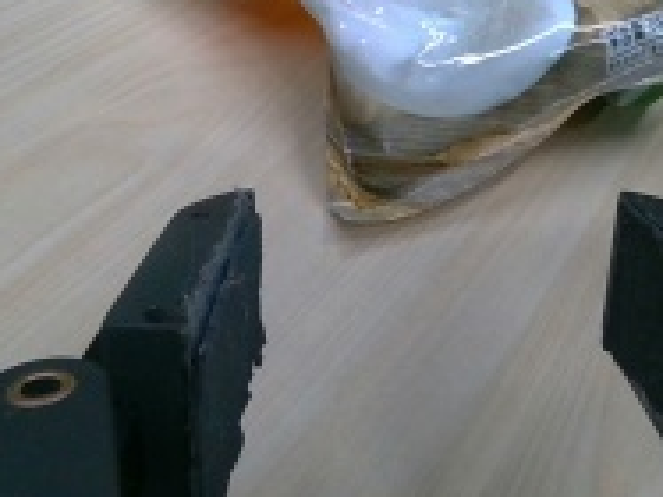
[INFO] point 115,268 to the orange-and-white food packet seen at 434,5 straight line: 0.132 m.
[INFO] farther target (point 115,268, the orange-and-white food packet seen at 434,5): The orange-and-white food packet seen at 434,5.
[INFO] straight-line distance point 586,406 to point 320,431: 0.067 m.
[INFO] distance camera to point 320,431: 0.187 m.
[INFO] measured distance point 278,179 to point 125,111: 0.060 m.
